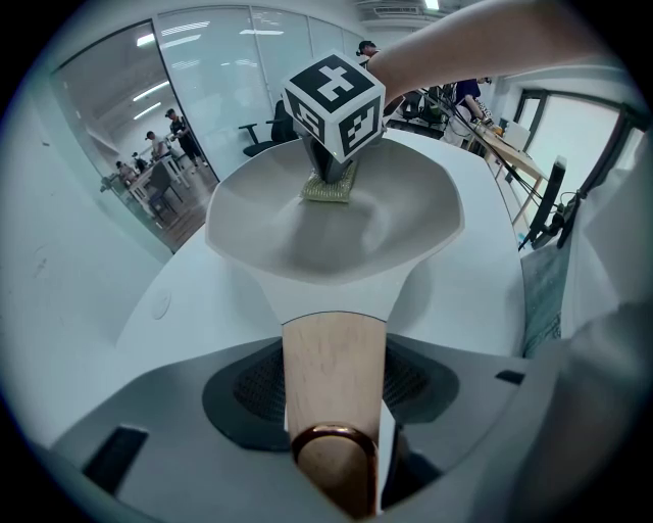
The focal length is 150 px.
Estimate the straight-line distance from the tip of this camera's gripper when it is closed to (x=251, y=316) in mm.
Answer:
133

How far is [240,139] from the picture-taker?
149.9cm

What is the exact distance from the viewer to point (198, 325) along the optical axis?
0.586 ft

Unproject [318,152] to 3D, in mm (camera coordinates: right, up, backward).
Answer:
(-17, 181, -232)

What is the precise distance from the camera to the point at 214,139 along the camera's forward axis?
1252 millimetres

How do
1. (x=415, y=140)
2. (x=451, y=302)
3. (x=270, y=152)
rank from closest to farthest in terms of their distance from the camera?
(x=451, y=302) → (x=270, y=152) → (x=415, y=140)

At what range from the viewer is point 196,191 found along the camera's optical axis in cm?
216.2

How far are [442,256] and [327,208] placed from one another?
0.203 meters

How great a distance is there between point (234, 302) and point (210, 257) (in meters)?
0.116

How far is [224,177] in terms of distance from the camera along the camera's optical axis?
5.235 feet

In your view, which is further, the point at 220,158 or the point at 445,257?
the point at 220,158

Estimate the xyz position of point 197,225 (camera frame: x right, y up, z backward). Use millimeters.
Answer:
(-1674, 430, -1595)

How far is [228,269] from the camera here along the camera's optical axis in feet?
0.741

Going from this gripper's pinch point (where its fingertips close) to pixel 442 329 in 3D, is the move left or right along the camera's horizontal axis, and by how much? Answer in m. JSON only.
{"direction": "right", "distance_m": 0.127}

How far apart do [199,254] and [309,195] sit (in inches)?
9.69

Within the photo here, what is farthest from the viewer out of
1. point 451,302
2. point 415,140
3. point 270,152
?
point 415,140

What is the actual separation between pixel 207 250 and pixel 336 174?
0.921 feet

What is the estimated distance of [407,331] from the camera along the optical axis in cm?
15.6

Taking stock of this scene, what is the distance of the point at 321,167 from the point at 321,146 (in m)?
0.038

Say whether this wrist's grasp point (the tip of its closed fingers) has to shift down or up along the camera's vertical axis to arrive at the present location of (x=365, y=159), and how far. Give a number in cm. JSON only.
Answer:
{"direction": "up", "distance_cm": 23.6}

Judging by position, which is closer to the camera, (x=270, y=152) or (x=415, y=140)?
(x=270, y=152)

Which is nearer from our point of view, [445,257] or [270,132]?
[445,257]

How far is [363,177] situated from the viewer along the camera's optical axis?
0.871ft

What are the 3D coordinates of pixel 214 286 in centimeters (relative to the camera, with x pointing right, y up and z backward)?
(-18.2, -4.4, -21.1)

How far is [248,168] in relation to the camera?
0.227m

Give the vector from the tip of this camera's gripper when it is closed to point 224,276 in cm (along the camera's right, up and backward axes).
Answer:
(-17.4, 2.5, -10.9)

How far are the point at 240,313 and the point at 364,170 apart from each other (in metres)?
0.313
